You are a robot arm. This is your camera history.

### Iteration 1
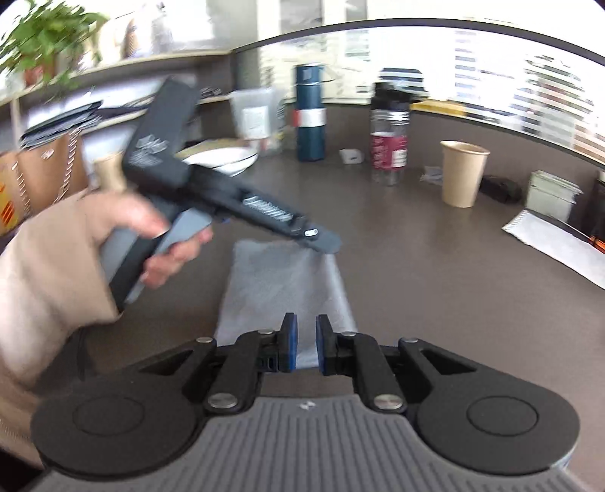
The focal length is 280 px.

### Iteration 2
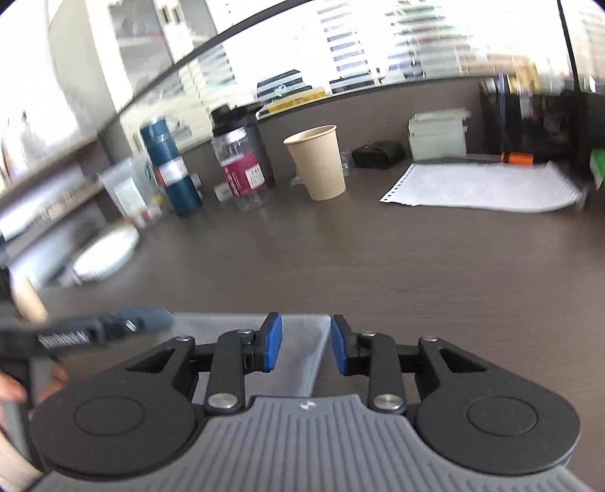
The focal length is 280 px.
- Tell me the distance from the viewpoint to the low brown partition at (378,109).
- Somewhere near 44.8 centimeters.
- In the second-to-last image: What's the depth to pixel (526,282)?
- Its depth is about 23.2 centimeters.
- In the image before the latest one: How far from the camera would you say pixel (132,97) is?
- It's roughly 80.2 centimeters from the lens.
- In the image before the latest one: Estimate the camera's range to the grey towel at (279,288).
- I'd estimate 23.7 centimeters.
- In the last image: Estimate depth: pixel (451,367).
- Pixel (451,367) sits about 7.4 centimeters away.
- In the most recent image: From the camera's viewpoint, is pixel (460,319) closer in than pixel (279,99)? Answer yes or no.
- yes
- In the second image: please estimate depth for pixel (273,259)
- Roughly 30.2 centimeters from the viewpoint.
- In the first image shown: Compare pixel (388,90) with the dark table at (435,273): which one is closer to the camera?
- The dark table at (435,273) sits closer.
